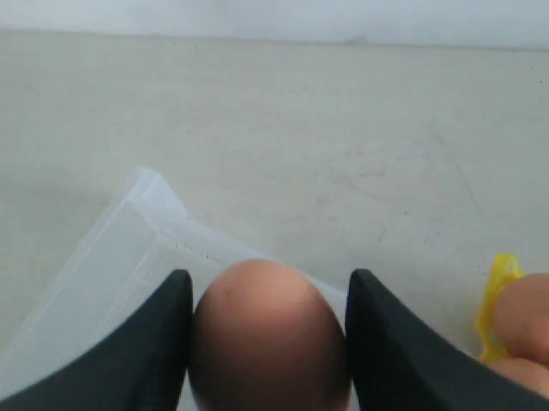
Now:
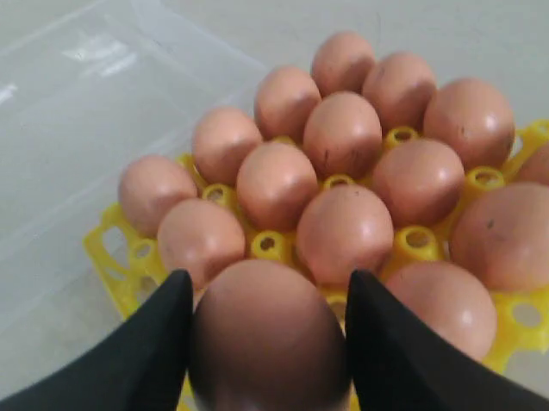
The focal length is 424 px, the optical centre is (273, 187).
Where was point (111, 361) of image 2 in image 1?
on the gripper
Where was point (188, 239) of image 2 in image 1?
out of view
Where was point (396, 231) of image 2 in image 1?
out of view
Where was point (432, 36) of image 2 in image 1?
[511, 180]
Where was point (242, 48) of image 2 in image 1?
[287, 229]
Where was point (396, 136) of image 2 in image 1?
out of view
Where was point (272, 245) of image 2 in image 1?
out of view
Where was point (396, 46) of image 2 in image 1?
[481, 200]
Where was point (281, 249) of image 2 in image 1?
out of view
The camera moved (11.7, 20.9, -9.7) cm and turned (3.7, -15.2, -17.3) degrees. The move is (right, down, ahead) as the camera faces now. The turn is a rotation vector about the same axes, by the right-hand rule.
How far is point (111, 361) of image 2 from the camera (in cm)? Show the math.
Match in image 1: it moves with the camera, so can't triangulate
Depth ≈ 7.4 cm
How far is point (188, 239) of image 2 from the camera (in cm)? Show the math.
Match in image 1: out of view, so can't triangulate
Depth ≈ 18.8 cm
